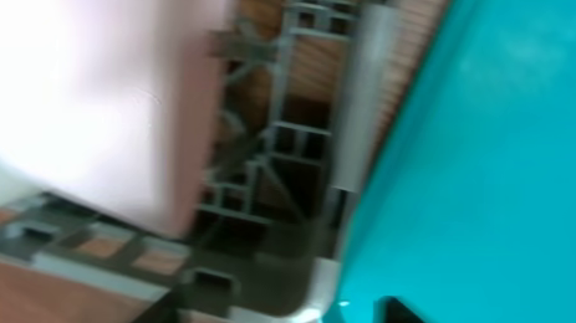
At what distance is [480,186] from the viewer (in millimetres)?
241

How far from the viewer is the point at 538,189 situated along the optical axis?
236mm

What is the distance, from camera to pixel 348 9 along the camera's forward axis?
0.228 meters

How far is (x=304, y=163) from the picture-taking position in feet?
0.830

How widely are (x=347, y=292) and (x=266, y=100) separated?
0.454ft

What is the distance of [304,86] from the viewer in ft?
0.795

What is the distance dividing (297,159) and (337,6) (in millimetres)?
91

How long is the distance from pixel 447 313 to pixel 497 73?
15.3 centimetres

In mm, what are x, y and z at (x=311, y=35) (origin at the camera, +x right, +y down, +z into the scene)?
(14, -73, 234)

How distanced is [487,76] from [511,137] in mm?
38

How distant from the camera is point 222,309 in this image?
171 millimetres

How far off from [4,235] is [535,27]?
0.315 meters

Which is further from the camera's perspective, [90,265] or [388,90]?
[388,90]

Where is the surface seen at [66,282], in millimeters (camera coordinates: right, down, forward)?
(-172, 94, 307)

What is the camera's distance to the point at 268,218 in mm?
261

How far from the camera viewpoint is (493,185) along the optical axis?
0.240 metres

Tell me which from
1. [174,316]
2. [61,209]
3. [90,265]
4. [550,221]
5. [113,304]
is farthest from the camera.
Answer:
[113,304]

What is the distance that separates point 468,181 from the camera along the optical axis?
0.241 m

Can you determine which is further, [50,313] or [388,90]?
[50,313]

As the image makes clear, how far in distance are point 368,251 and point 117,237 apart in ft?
0.532

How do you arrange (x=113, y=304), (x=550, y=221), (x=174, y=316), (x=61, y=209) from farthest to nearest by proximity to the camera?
1. (x=113, y=304)
2. (x=61, y=209)
3. (x=550, y=221)
4. (x=174, y=316)

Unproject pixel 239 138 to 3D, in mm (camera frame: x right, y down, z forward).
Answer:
(-30, -14, 253)
